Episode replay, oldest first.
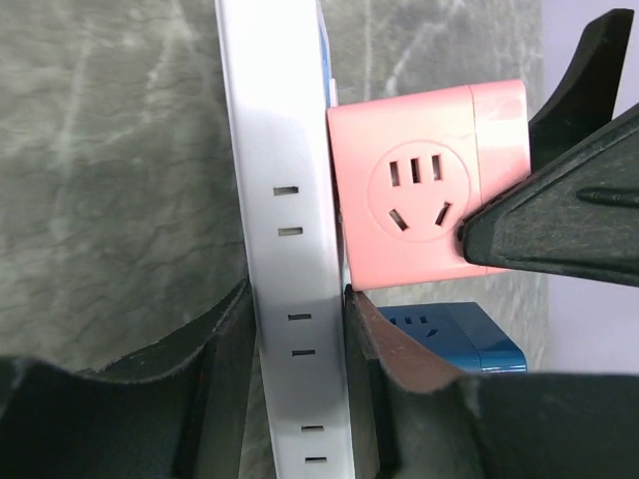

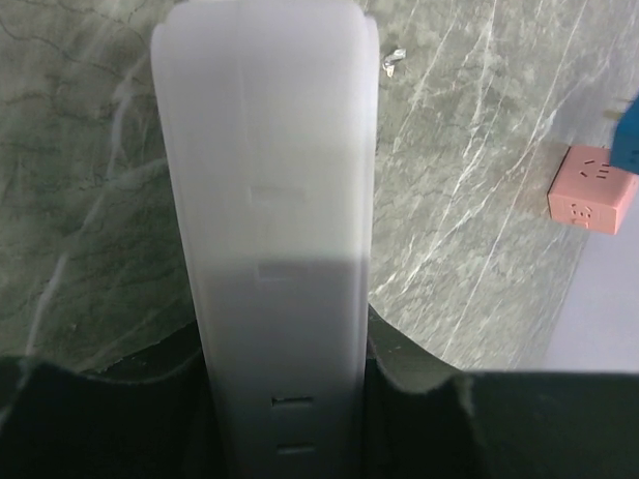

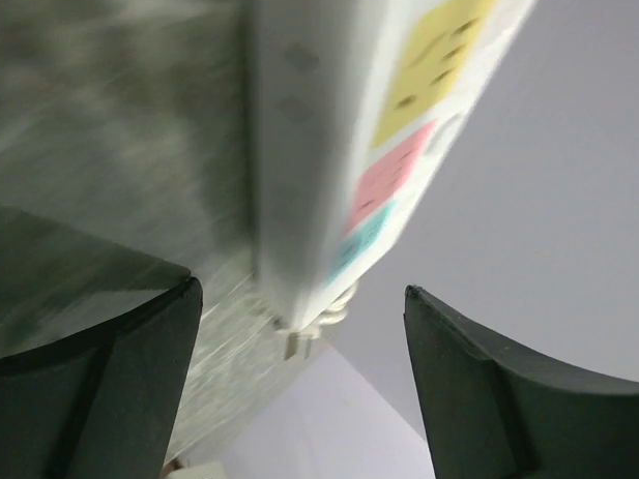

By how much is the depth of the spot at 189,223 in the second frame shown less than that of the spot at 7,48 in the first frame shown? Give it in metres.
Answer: 0.059 meters
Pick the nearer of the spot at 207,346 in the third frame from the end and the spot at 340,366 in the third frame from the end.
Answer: the spot at 207,346 in the third frame from the end
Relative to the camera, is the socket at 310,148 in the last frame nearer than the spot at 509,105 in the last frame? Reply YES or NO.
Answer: YES
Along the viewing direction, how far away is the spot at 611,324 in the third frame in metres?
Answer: 0.251 meters
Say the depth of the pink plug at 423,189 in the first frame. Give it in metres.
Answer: 0.122 meters
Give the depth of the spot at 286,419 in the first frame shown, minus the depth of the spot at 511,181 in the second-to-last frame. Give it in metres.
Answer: -0.172 meters
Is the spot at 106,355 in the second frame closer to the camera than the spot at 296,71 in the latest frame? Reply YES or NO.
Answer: NO
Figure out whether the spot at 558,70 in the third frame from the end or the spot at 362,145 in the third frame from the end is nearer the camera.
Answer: the spot at 362,145 in the third frame from the end
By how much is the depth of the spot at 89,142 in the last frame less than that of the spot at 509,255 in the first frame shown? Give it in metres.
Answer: 0.043 meters
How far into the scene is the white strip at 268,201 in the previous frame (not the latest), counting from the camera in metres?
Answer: 0.065 meters
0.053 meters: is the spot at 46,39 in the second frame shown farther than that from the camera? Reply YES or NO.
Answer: YES
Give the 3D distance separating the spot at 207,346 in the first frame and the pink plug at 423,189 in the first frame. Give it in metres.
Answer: 0.076 meters
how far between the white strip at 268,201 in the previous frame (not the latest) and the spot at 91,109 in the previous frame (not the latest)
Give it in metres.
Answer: 0.063 meters
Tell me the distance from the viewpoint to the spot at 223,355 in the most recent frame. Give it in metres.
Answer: 0.252 meters
